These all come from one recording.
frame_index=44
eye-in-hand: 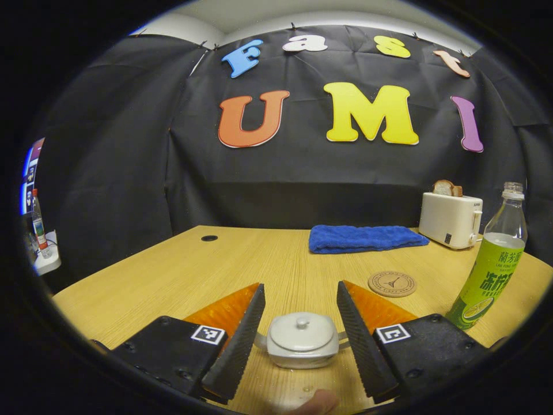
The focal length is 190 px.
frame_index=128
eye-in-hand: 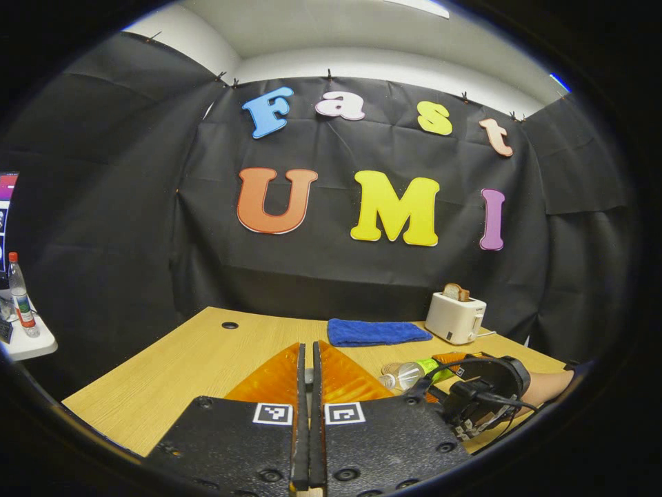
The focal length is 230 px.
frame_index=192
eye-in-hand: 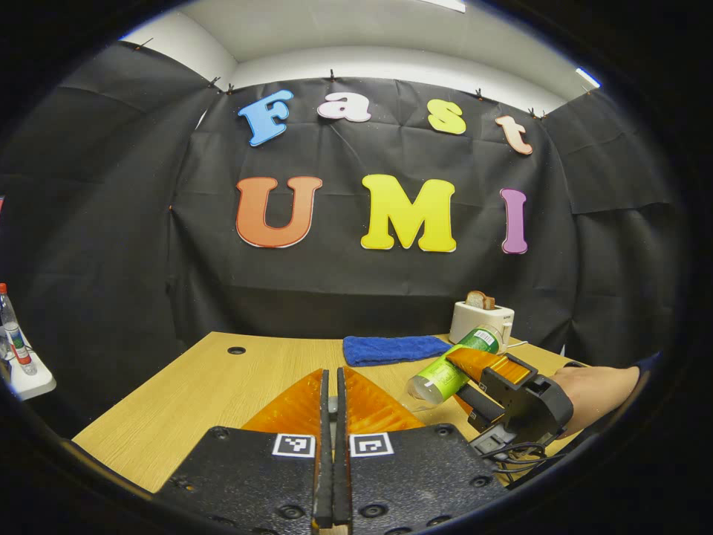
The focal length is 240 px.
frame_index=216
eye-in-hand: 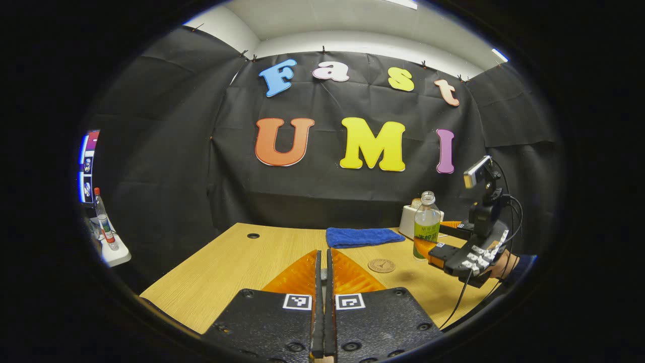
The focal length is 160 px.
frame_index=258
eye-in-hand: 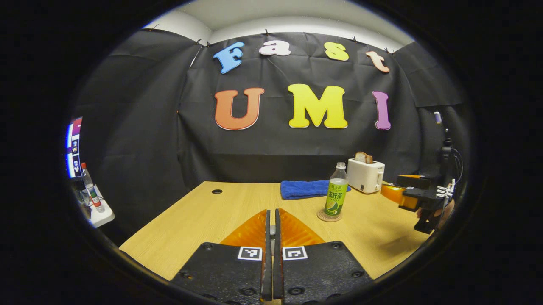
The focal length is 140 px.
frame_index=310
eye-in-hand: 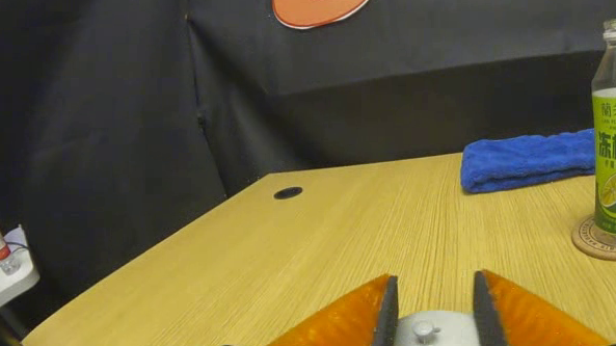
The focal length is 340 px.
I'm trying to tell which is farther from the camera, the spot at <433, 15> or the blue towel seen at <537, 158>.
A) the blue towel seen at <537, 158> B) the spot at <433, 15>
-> B)
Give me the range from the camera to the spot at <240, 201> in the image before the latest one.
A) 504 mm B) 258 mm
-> A)
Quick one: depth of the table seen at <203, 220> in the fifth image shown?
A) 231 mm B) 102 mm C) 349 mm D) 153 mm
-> C)
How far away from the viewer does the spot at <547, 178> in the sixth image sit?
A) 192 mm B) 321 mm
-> B)
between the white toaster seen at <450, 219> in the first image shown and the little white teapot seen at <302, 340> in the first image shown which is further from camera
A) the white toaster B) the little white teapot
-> A)
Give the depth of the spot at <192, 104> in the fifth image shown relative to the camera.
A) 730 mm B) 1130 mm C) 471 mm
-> A)
